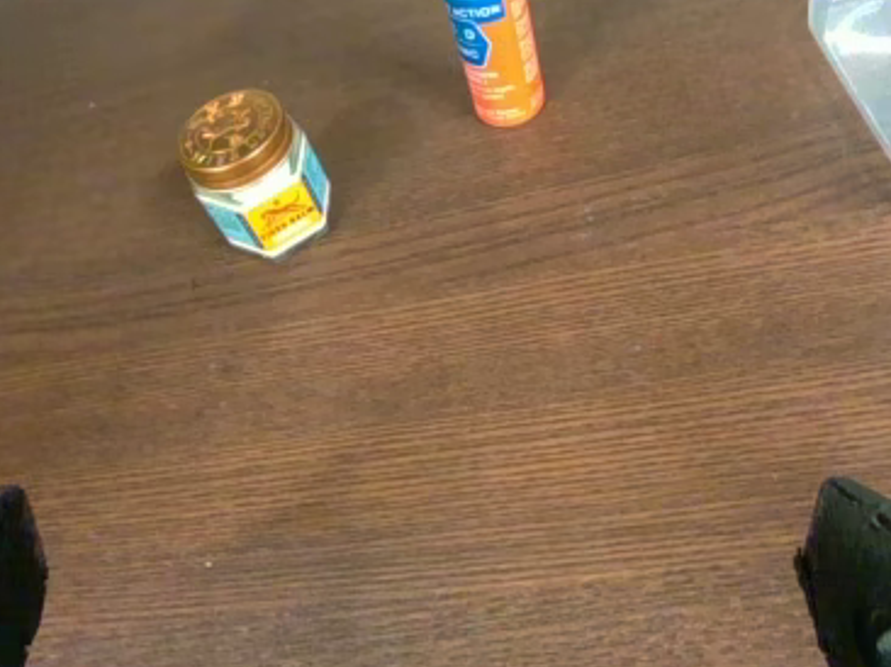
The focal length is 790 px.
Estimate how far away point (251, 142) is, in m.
0.262
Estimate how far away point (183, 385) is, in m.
0.270
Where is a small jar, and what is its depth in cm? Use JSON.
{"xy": [247, 157], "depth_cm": 26.0}
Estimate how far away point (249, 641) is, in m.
0.210
